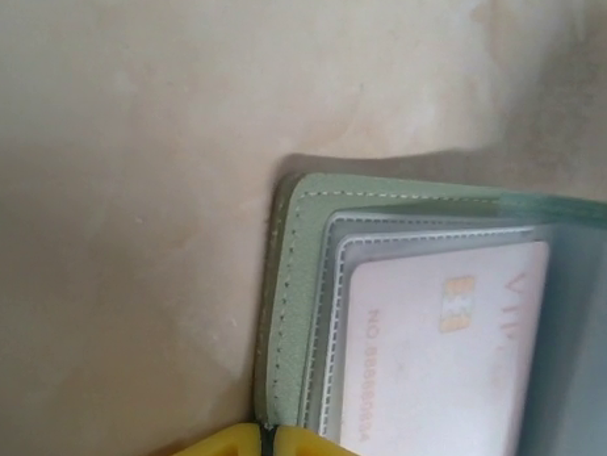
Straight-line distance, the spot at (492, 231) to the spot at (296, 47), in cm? My estimate is 6.2cm.
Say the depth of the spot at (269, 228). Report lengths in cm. Estimated at 8.6cm.
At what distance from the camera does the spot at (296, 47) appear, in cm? It's about 8.2cm away.
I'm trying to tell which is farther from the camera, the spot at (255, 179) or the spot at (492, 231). The spot at (492, 231), I'd say.
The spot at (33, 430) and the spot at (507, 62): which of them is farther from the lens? The spot at (507, 62), it's more distant.
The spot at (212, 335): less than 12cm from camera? Yes.
